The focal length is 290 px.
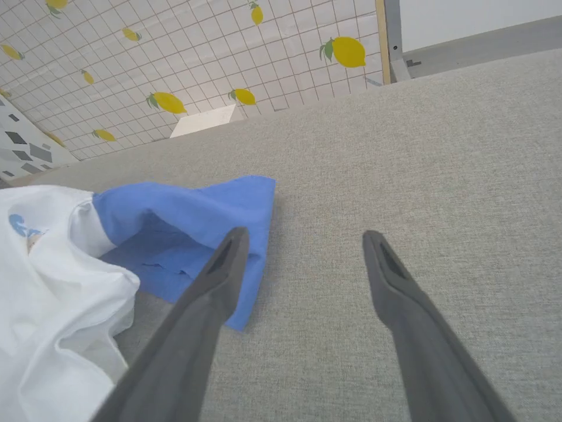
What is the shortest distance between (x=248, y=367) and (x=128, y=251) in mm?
164

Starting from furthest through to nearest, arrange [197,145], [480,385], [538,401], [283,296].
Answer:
[197,145]
[283,296]
[538,401]
[480,385]

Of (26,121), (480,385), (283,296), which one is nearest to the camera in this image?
(480,385)

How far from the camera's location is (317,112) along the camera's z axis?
1.155ft

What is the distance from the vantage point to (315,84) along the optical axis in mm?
815

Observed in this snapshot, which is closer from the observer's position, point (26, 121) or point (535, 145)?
point (535, 145)

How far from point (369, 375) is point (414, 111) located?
245mm

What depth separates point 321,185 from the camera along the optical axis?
0.26 m

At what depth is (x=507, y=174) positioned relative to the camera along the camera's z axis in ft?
0.66

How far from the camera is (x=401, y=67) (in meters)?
0.85

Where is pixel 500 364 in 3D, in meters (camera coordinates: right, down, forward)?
(0.114, 0.080, 0.142)

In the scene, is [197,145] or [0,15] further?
[0,15]

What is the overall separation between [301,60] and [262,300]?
0.73 metres

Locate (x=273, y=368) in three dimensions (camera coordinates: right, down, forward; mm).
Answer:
(-4, 99, 181)

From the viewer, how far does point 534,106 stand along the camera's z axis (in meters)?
0.24

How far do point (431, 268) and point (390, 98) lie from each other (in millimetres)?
215

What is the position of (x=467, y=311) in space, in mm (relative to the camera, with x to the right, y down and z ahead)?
(108, 58, 161)

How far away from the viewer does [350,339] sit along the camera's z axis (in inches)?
6.88

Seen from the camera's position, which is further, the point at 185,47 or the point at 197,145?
the point at 185,47

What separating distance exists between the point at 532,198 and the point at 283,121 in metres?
0.27

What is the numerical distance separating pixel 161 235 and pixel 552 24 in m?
1.14

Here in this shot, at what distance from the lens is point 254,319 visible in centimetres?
20.4

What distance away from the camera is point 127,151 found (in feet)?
1.54
